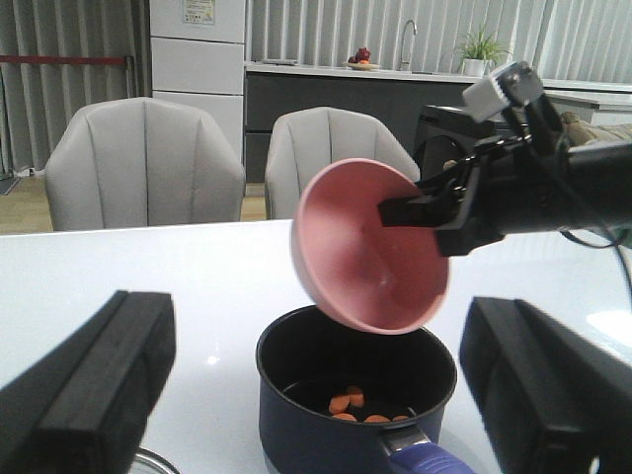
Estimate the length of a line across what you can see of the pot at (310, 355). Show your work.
Physical size ≈ 15.7 cm
Opposite edges: (260, 390), (453, 390)
Size in the image = 453 - 260 = 193 px
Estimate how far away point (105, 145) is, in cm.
123.1
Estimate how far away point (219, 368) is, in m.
0.532
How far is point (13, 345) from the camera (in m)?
0.544
